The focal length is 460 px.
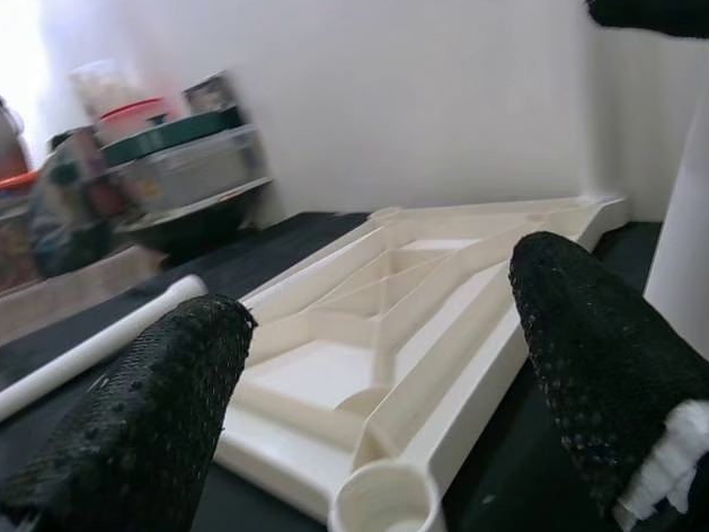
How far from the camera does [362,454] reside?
0.916 feet

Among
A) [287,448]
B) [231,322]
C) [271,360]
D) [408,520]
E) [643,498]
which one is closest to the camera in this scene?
[643,498]

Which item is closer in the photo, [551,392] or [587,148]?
[551,392]

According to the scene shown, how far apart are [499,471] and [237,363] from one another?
23.5 centimetres

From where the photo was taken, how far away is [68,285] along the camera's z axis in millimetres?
1242

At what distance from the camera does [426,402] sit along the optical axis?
1.056ft

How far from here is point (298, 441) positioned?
33.2 cm

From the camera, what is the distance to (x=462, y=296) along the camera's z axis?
0.503 m

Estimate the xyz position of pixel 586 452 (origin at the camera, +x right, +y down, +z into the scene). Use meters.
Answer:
(0.035, 0.028, 0.069)

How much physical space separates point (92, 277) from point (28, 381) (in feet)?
2.609

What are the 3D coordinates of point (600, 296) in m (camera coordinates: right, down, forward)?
(0.039, 0.005, 0.072)

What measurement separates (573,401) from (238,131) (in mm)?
1162

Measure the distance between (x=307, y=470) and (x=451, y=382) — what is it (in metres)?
0.118

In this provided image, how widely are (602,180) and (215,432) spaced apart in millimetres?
600

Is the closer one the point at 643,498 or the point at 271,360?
the point at 643,498

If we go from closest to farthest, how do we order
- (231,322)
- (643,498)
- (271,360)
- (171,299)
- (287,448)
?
(643,498) → (231,322) → (287,448) → (271,360) → (171,299)

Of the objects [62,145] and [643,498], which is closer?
[643,498]

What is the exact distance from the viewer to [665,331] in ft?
0.211

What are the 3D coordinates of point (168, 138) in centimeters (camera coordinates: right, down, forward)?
(-42.5, -29.2, 104.9)

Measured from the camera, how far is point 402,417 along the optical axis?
1.006 ft

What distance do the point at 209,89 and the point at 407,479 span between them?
1210 mm

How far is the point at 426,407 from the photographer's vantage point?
1.043 ft

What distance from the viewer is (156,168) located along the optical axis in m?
1.040
